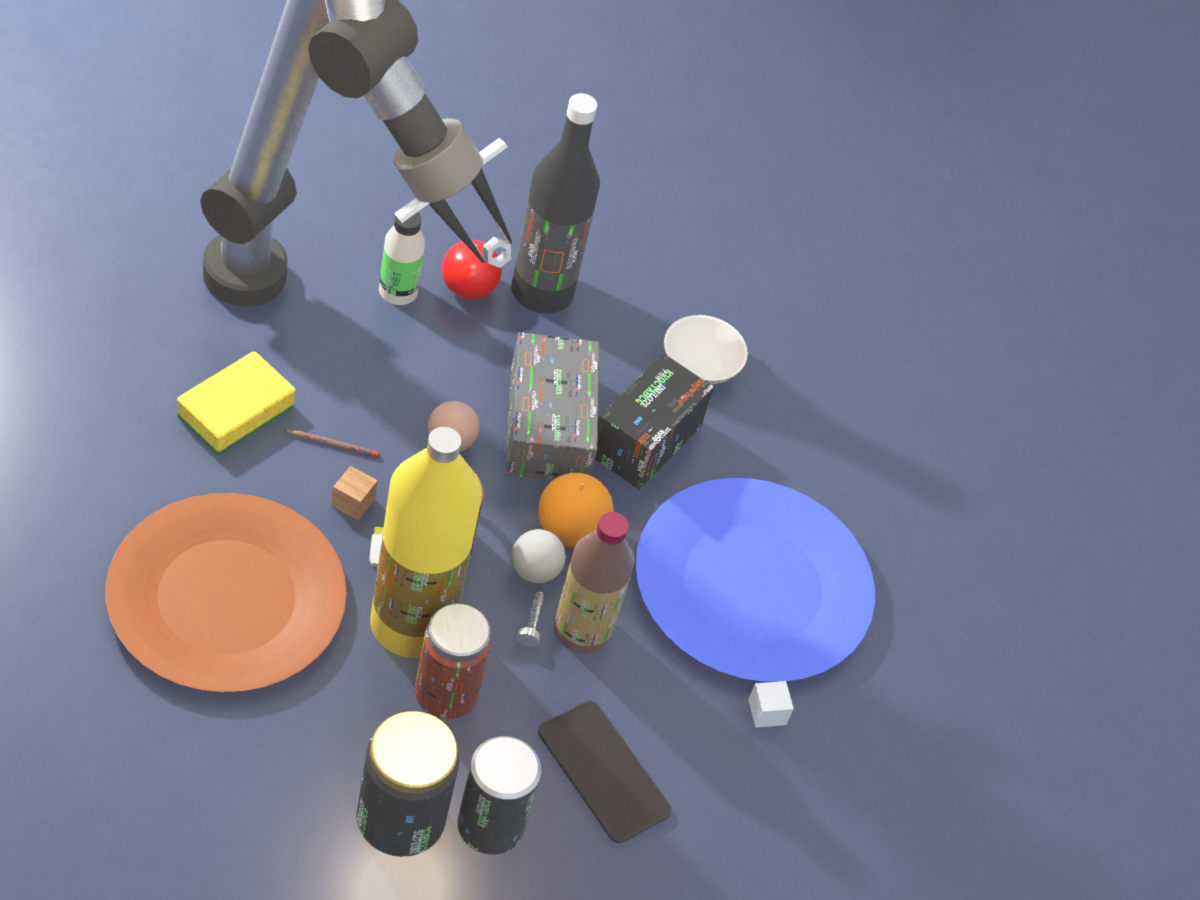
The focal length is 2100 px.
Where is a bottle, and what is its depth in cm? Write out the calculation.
Location: (595, 586)
Endpoints: (567, 573), (625, 591)
Size in pixels = sqrt((625 - 567)^2 + (591 - 573)^2) = 61 px
Actual size ≈ 6.0 cm
Distance from the camera = focal length * actual size / size in pixels = 2100 * 6.0 / 61 = 206.6 cm
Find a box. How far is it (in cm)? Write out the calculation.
Location: (552, 407)
Endpoints: (550, 479), (557, 337)
Size in pixels = sqrt((557 - 550)^2 + (479 - 337)^2) = 142 px
Actual size ≈ 16.6 cm
Distance from the camera = focal length * actual size / size in pixels = 2100 * 16.6 / 142 = 245.5 cm
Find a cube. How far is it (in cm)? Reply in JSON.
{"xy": [354, 492], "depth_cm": 222.0}
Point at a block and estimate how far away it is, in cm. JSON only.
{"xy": [770, 704], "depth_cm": 214.7}
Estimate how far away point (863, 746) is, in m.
2.174
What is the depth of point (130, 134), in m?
2.529
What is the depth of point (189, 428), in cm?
227.8
